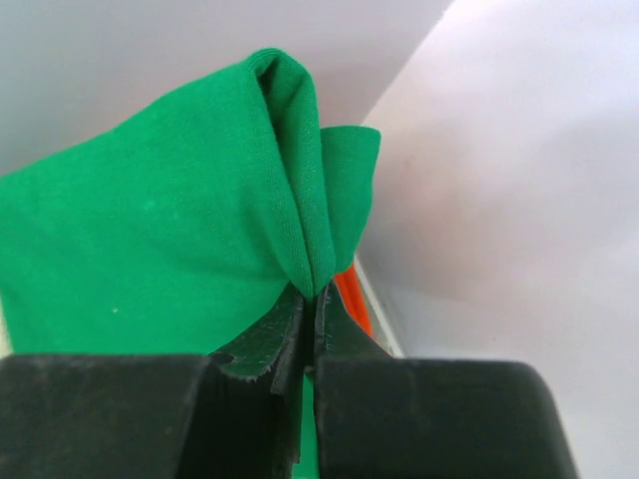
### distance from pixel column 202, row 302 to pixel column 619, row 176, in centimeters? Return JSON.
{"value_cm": 21.0}

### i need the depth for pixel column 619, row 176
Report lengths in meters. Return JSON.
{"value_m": 0.192}

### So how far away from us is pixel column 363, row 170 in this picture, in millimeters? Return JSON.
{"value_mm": 157}

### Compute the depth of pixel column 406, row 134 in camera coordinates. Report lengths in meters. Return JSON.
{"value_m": 0.316}

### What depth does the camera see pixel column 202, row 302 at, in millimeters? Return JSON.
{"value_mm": 178}

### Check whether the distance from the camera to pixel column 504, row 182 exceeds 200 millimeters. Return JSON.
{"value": true}

